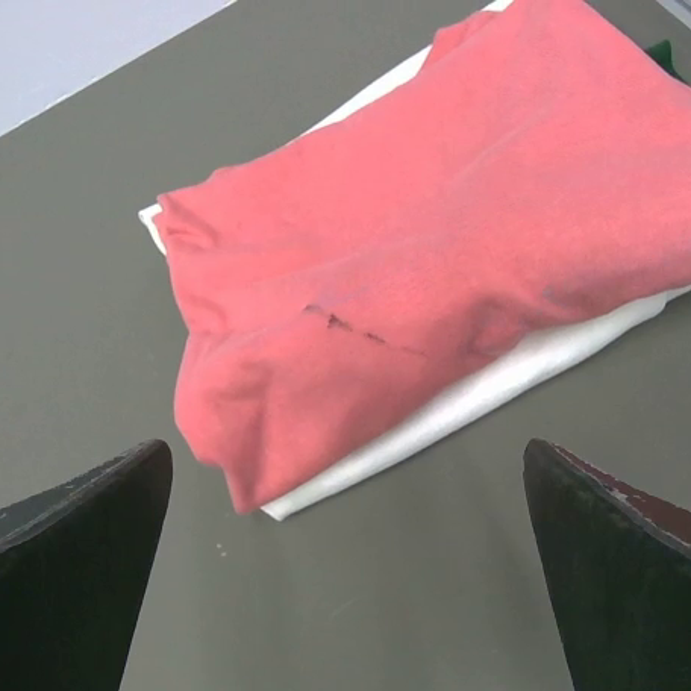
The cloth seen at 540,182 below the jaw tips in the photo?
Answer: no
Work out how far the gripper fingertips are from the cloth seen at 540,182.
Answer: 0.148m
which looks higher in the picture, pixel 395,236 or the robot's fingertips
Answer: pixel 395,236
